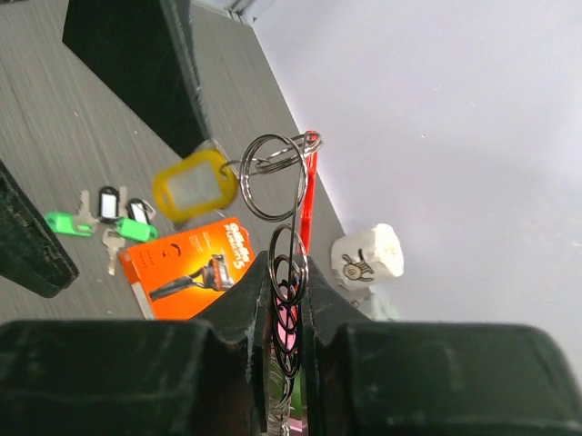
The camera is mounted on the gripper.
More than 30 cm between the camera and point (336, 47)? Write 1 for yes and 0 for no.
1

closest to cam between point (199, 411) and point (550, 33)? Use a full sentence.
Comparing how far point (199, 411) and point (550, 33) are from the camera, the nearer is point (199, 411).

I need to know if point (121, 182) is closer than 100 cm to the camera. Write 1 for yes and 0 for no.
1

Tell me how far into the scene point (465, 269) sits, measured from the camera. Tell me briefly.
The distance between the lens and point (465, 269) is 68.8 cm.

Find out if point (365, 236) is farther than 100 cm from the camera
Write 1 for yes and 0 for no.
0

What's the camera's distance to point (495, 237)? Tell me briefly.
By my estimate, point (495, 237) is 65.1 cm from the camera.

